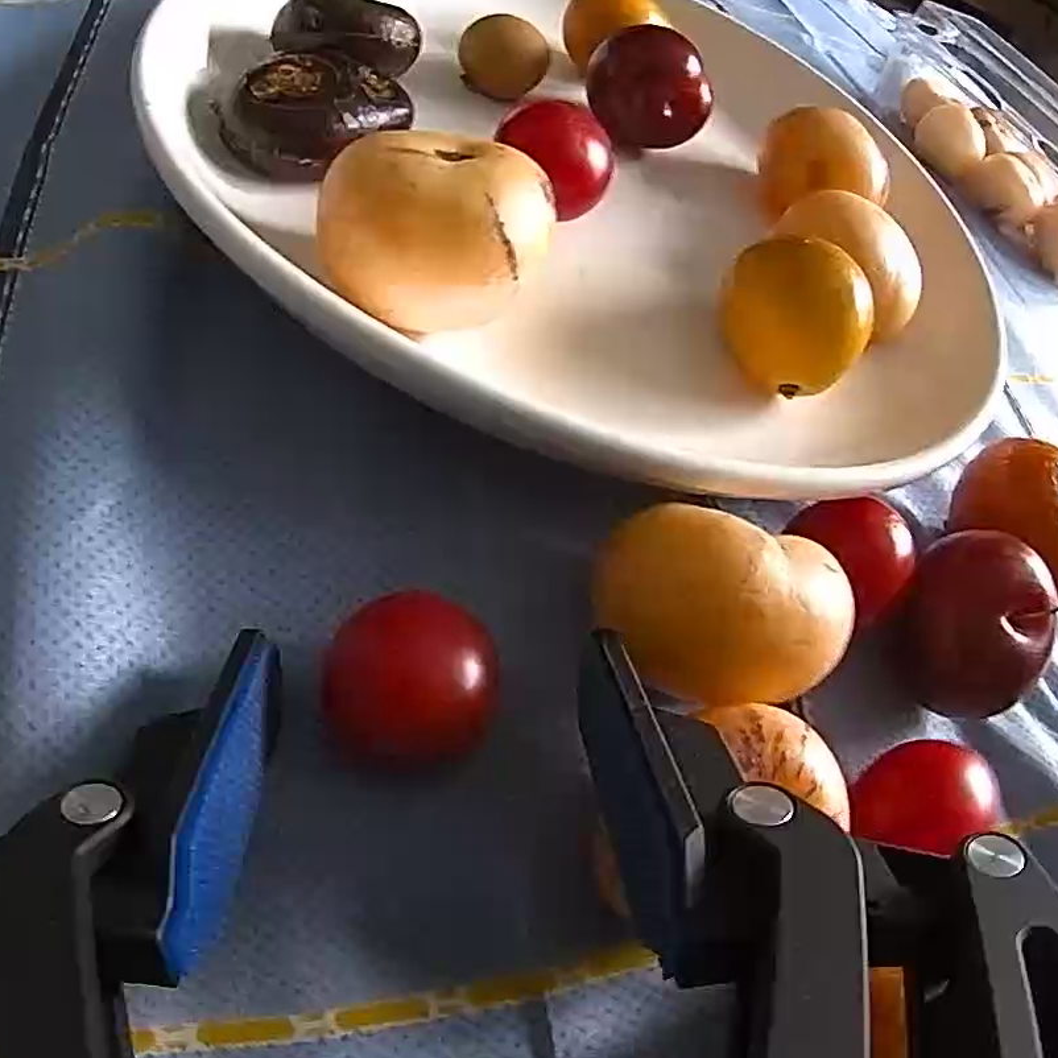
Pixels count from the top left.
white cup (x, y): White cup not visible.
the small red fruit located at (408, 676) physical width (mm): 26
